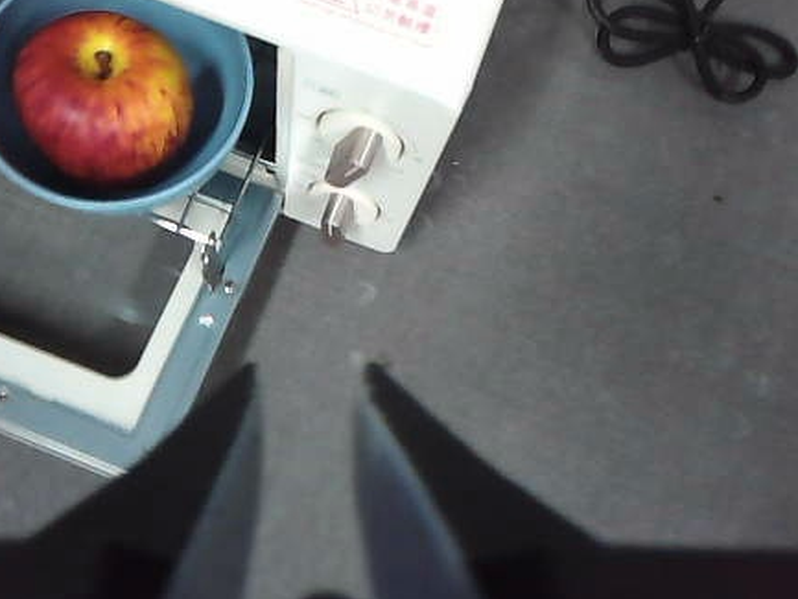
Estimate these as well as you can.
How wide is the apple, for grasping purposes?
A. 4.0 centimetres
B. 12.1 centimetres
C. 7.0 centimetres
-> C
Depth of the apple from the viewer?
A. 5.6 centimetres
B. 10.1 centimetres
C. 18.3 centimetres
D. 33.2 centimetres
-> D
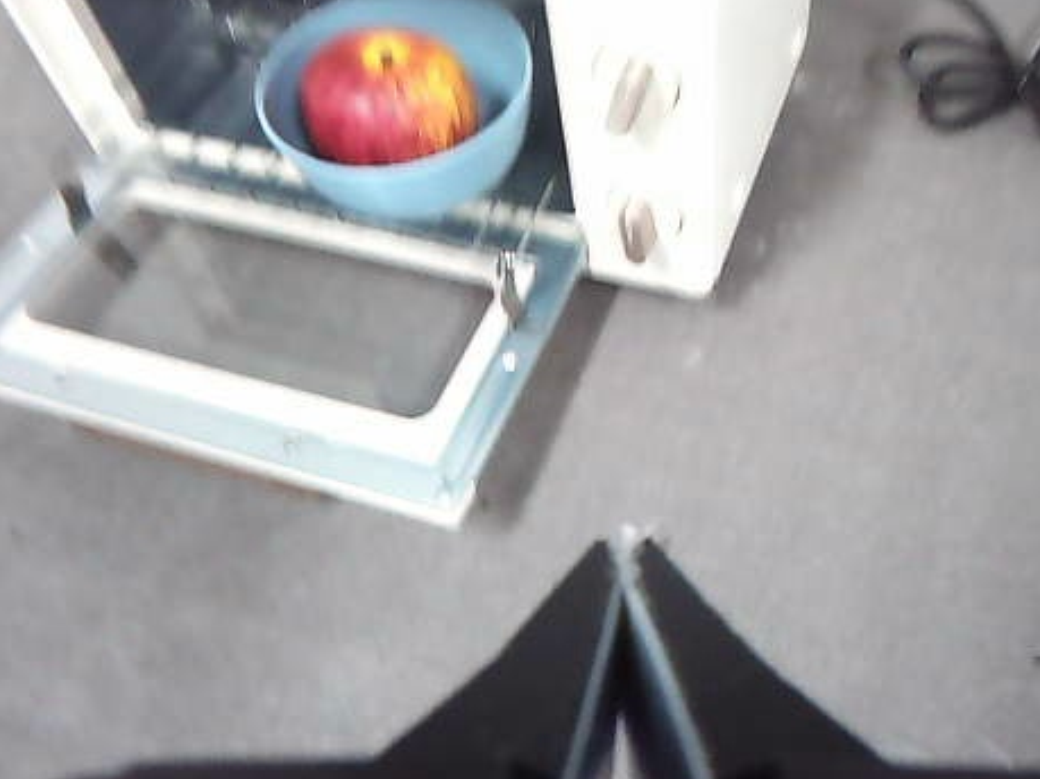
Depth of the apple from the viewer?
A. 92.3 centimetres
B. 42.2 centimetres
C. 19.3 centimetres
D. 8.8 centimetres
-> B
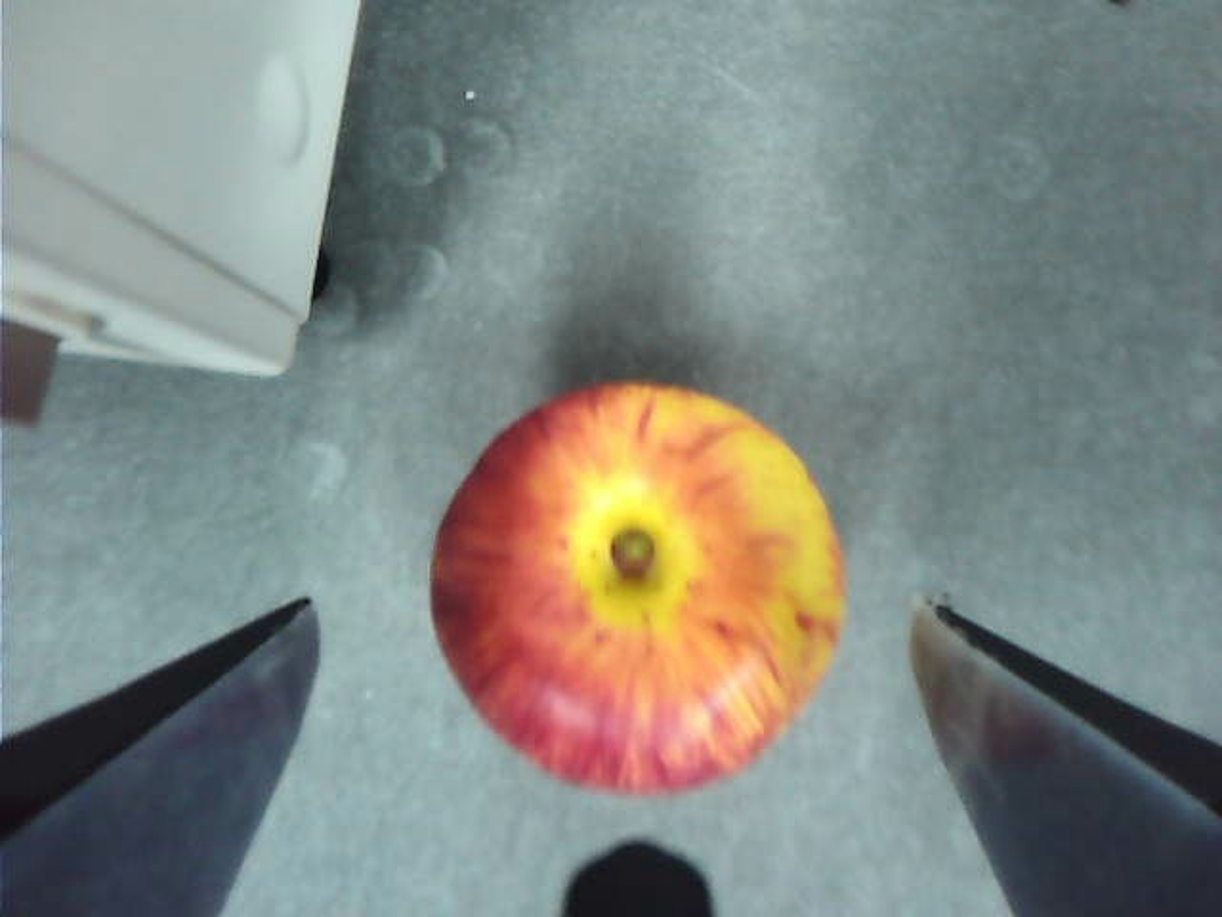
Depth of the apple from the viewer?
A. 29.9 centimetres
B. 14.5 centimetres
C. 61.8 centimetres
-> B
